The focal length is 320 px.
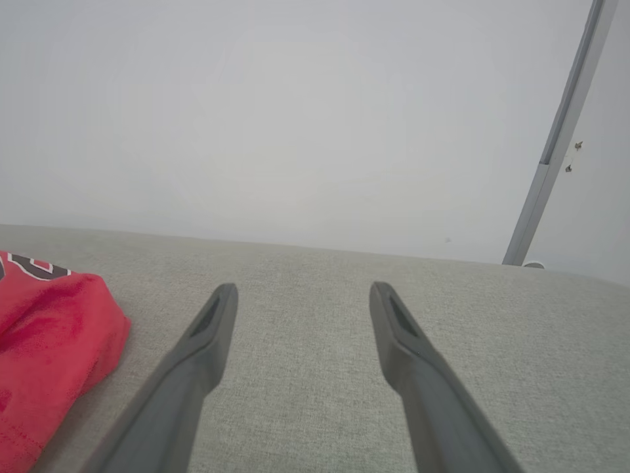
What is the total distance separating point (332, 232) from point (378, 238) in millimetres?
83

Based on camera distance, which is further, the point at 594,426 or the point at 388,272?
the point at 388,272

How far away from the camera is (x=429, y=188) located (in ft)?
1.788

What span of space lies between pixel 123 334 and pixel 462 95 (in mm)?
515

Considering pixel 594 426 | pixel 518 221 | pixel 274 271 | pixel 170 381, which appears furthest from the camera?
pixel 518 221

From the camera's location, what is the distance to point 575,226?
621 mm

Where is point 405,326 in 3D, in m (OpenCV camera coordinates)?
(0.023, 0.023, 0.085)

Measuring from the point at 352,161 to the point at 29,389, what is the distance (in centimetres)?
47.4

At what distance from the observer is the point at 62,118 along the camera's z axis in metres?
0.528

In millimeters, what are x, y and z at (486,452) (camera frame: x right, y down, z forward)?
(29, 36, 55)

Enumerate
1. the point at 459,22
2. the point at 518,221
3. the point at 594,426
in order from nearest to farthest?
the point at 594,426
the point at 459,22
the point at 518,221

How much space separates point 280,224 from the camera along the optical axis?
595mm

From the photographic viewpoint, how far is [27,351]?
0.178m

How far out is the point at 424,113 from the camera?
0.495 m

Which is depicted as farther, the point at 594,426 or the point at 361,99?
the point at 361,99

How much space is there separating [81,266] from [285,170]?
1.067 feet

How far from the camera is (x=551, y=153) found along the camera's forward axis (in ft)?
1.862

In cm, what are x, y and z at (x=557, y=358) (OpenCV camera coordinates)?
(19.7, 9.9, 27.0)

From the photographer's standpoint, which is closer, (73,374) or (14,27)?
(73,374)

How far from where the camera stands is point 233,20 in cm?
45.0

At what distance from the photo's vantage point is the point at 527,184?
531mm

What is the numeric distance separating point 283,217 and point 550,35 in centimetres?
46.5

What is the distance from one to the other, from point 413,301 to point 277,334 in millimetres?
140
